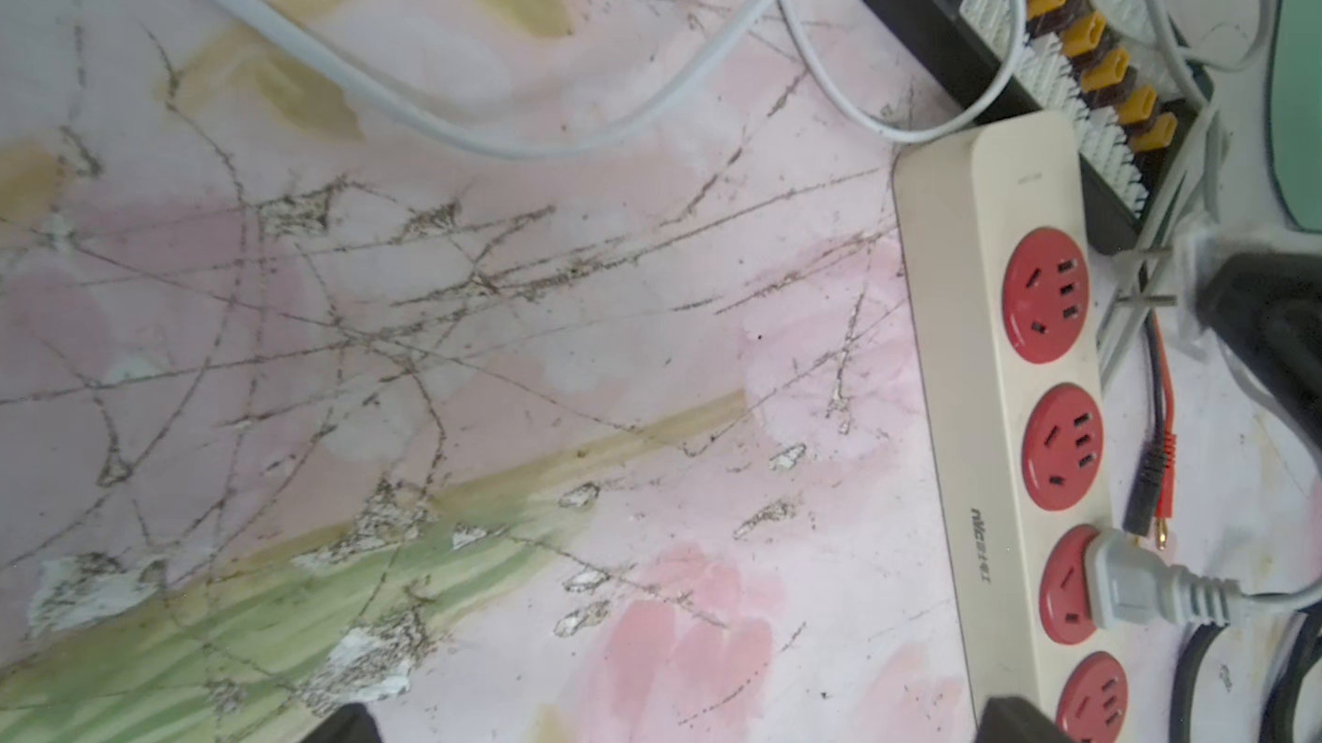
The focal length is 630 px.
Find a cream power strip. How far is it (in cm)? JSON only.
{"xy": [988, 196], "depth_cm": 17.2}
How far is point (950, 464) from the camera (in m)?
0.205
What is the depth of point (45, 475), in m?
0.113
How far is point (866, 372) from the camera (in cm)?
19.5
